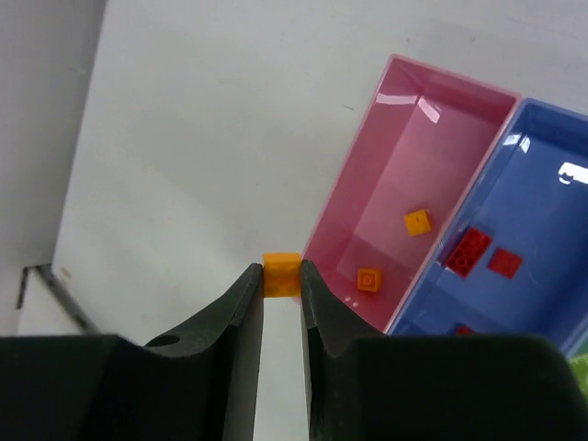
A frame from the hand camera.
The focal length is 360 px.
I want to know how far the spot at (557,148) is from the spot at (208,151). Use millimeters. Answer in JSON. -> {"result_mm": 306}
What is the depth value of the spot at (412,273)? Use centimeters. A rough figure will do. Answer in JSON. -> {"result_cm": 27}
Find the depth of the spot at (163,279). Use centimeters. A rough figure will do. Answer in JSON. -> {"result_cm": 44}
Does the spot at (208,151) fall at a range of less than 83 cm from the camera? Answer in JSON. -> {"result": true}
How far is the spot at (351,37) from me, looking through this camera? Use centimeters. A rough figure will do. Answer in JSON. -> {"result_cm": 29}
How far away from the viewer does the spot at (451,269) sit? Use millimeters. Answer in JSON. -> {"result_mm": 254}
